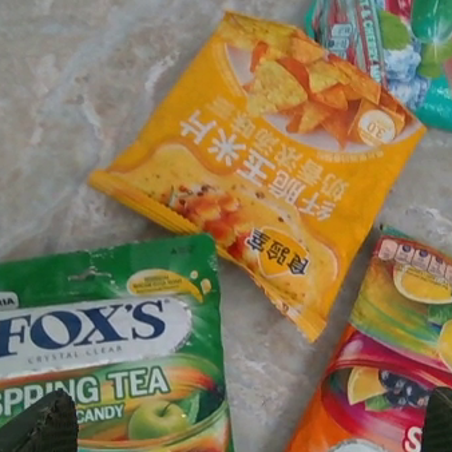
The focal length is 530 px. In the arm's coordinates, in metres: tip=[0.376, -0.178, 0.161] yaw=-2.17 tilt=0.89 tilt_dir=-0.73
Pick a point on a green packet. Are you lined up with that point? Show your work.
Green packet: at (78, 383)
Spot straight below the gripper: (202, 441)
Error right in the image ~ -0.051 m
Error up in the image ~ 0.022 m
Image right, in the arm's axes = (cos(yaw), sin(yaw)) = (cos(-2.17), sin(-2.17)) = (-0.564, -0.826)
Image up, in the arm's axes = (-sin(yaw), cos(yaw)) = (0.826, -0.564)
Move = error right * image right + error up * image up = -0.051 * (-0.564, -0.826) + 0.022 * (0.826, -0.564) = (0.047, 0.030) m
Goal = tip + move = (0.376, -0.178) + (0.047, 0.030) = (0.423, -0.148) m
Length of the move = sqrt(0.047**2 + 0.030**2) = 0.056 m
Lined up (within 0.02 m)? 0.056 >= 0.02, so no
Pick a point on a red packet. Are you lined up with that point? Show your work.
Red packet: at (395, 359)
Spot straight below the gripper: (202, 441)
Error right in the image ~ 0.086 m
Error up in the image ~ 0.034 m
Image right, in the arm's axes = (cos(yaw), sin(yaw)) = (cos(-2.17), sin(-2.17)) = (-0.564, -0.826)
Image up, in the arm's axes = (-sin(yaw), cos(yaw)) = (0.826, -0.564)
Move = error right * image right + error up * image up = 0.086 * (-0.564, -0.826) + 0.034 * (0.826, -0.564) = (-0.020, -0.090) m
Goal = tip + move = (0.376, -0.178) + (-0.020, -0.090) = (0.356, -0.268) m
Length of the move = sqrt((-0.020)**2 + (-0.090)**2) = 0.092 m
Lined up (within 0.02 m)? 0.092 >= 0.02, so no
